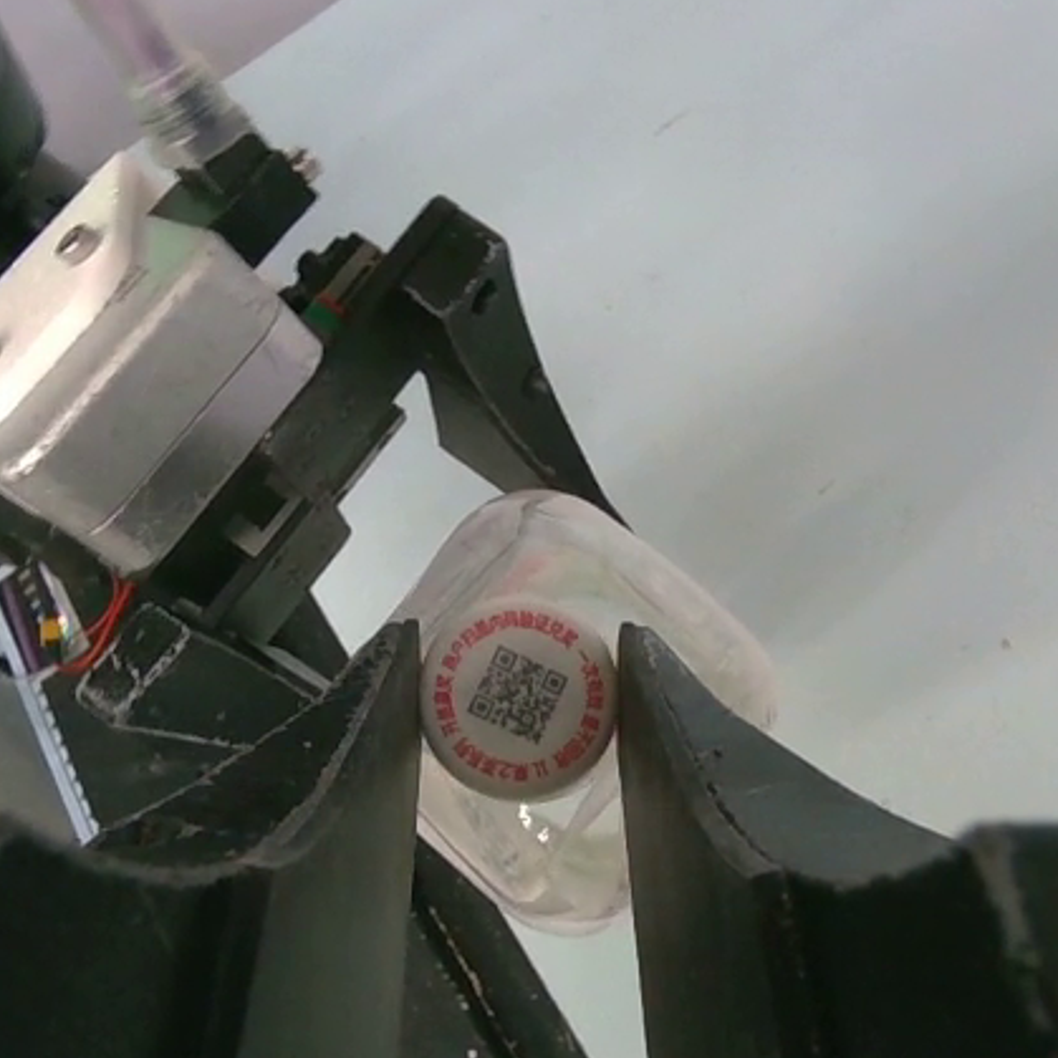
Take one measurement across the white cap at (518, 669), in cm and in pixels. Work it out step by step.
Physical size: about 2.8 cm
Endpoints: (518, 599), (518, 799)
Apparent size = 799 - 599 = 200 px
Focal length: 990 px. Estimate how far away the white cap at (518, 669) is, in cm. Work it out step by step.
Depth = focal length * physical size / apparent size = 990 * 2.8 / 200 = 13.9 cm
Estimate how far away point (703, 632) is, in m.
0.21
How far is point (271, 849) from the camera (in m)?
0.07
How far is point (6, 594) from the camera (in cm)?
55.1
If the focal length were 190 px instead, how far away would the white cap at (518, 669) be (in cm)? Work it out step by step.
Depth = focal length * physical size / apparent size = 190 * 2.8 / 200 = 2.7 cm
